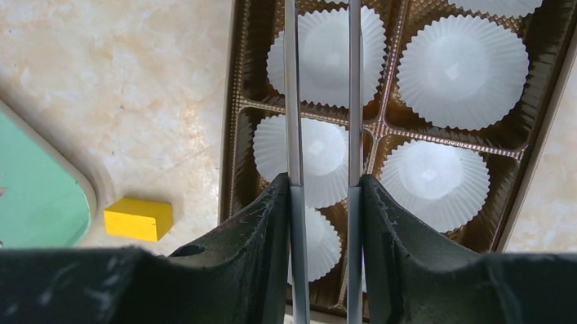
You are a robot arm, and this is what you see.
Quick check: width of the yellow block at pixel (137,218)? In cm, please.
Around 3.4 centimetres.
The green tray at pixel (43,211) — depth? In cm, please.
Around 34.4 centimetres.
Kindly provide the distance between the green tray at pixel (43,211) and the yellow block at pixel (137,218). In cm, please.
Around 12.2 centimetres.
Along the viewing direction, how far away is the yellow block at pixel (137,218)? In cm, please.
Around 30.6 centimetres.
